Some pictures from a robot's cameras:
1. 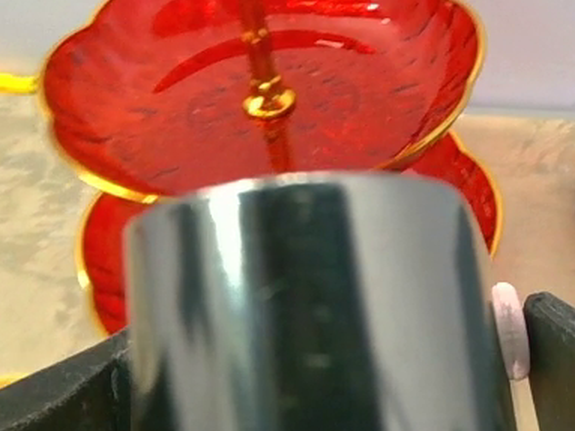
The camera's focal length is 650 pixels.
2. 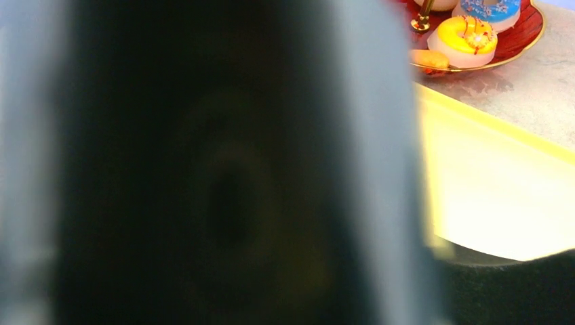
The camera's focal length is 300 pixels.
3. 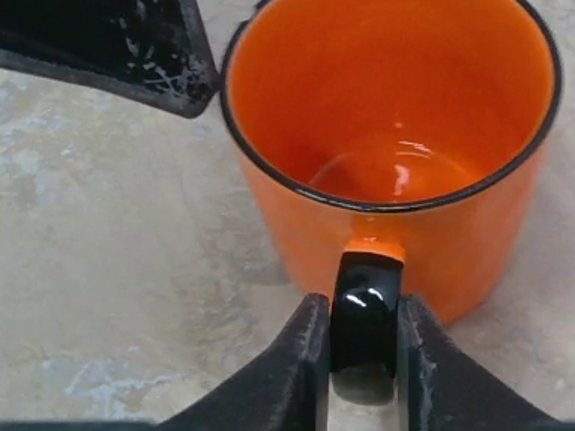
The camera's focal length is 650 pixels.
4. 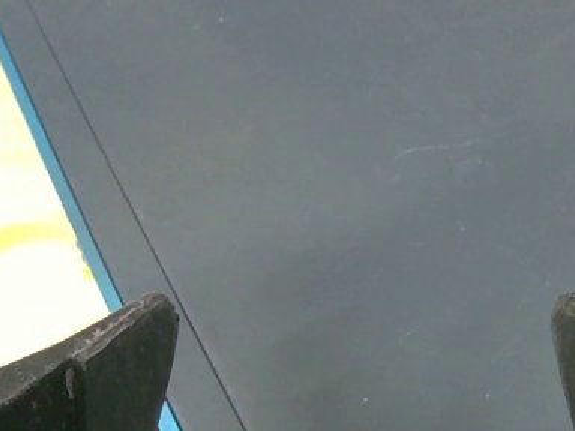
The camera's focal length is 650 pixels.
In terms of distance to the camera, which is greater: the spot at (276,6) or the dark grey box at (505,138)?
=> The spot at (276,6)
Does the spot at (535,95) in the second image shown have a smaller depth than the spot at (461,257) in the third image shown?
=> No
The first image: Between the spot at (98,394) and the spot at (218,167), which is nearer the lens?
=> The spot at (98,394)
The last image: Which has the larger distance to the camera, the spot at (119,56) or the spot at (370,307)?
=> The spot at (119,56)
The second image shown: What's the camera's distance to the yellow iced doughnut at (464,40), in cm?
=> ~30.6 cm
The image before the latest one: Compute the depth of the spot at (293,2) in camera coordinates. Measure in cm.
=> ~19.0 cm
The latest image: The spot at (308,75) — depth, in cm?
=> ~25.9 cm
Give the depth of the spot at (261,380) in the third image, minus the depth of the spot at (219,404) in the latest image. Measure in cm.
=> -9.7 cm
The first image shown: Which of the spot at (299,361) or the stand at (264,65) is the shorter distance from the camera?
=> The spot at (299,361)
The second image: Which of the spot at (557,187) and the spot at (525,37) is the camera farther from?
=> The spot at (525,37)
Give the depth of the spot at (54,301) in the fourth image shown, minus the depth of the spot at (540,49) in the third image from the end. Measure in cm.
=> -7.7 cm
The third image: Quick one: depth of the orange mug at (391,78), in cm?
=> ~21.7 cm
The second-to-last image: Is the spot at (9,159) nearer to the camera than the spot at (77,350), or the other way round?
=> The spot at (77,350)
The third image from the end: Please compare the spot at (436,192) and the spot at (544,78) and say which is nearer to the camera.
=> The spot at (436,192)
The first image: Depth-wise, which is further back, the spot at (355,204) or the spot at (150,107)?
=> The spot at (150,107)
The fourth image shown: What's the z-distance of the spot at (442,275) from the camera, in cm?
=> ~20.5 cm
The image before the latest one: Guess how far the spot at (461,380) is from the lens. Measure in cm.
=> ~9.0 cm
